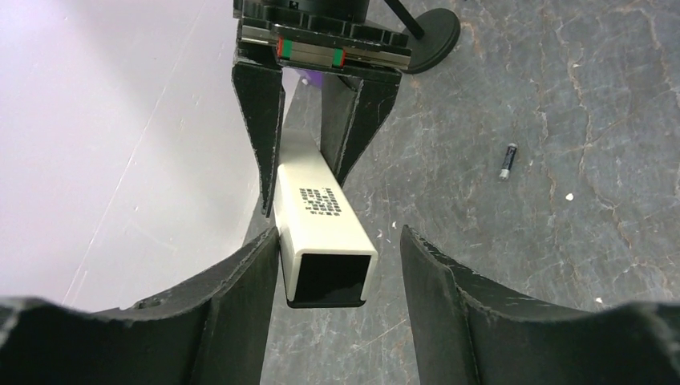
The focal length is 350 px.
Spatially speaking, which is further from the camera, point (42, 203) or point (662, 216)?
point (42, 203)

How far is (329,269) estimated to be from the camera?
11.5 centimetres

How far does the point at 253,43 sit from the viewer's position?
0.155 meters

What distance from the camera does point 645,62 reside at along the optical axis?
0.338m

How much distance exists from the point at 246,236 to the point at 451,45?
1.644 feet

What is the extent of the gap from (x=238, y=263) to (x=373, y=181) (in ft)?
1.394

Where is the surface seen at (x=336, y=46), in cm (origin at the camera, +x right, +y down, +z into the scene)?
(-0.4, -6.5, 15.5)

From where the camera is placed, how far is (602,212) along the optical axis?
1.025 ft

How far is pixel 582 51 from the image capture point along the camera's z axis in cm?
38.4

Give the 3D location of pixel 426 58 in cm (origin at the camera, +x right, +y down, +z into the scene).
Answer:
(12.3, -20.5, 52.5)

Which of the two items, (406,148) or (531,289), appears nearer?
(531,289)

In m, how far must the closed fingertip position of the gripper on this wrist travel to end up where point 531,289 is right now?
0.263

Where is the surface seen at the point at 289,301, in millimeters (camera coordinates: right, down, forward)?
(-19, 37, 117)

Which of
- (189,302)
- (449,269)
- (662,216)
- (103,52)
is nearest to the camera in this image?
(189,302)

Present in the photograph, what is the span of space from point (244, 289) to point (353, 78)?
119 millimetres

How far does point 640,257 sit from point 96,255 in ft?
2.261

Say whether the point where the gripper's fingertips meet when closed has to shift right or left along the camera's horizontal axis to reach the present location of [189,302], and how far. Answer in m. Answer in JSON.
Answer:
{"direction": "left", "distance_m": 0.031}

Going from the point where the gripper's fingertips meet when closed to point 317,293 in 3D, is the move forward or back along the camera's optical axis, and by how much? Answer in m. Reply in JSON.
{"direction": "back", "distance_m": 0.032}

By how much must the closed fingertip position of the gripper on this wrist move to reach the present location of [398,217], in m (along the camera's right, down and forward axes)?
(0.073, 0.014, 0.313)

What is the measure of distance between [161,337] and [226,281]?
37mm

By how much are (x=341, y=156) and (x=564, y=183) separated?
0.274 meters

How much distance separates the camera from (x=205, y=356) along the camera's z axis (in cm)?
6.7

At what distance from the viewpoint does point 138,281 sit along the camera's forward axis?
58.1 centimetres

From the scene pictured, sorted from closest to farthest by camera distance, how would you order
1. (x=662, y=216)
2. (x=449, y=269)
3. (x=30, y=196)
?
(x=449, y=269) → (x=662, y=216) → (x=30, y=196)

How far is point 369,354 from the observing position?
0.412 m

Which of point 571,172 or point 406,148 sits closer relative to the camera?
point 571,172

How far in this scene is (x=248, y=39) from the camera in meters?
0.149
